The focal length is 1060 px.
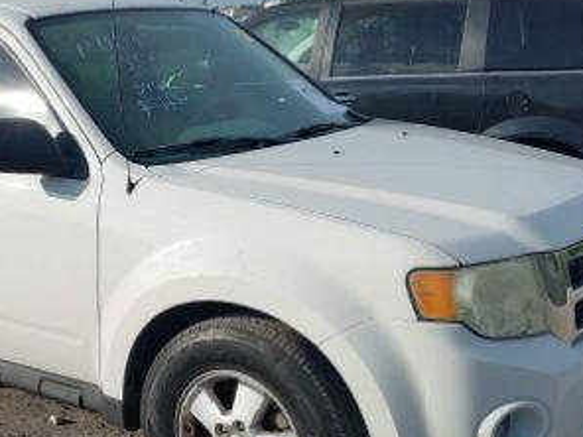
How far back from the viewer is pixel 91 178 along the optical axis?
3670mm

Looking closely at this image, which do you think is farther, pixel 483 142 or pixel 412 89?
pixel 412 89

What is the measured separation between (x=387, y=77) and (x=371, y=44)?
0.32 metres

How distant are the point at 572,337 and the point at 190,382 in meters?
1.20

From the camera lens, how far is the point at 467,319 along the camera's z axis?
3.15m

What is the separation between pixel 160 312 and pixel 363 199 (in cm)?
75

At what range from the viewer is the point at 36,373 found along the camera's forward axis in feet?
13.0

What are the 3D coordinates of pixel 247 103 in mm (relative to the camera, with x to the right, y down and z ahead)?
(-185, -468, 4418)

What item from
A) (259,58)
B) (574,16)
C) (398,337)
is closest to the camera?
(398,337)

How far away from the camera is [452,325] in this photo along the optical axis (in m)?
3.12

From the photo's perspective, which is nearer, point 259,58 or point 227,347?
point 227,347

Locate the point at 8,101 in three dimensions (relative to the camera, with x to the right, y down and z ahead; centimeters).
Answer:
(-106, -44, 397)

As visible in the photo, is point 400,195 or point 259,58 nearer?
point 400,195

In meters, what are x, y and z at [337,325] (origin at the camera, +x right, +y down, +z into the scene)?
(0.14, 0.32, 3.17)

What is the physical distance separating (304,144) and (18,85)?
111 cm

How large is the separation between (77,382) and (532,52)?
495cm

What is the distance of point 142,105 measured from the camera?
157 inches

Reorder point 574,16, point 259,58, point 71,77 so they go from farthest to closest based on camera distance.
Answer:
1. point 574,16
2. point 259,58
3. point 71,77

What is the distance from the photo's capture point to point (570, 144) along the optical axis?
753cm

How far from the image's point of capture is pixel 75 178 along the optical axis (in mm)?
3696

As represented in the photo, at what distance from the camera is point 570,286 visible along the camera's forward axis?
339 cm

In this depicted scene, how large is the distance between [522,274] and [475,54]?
4.88 m

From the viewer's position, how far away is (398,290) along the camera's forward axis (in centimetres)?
312
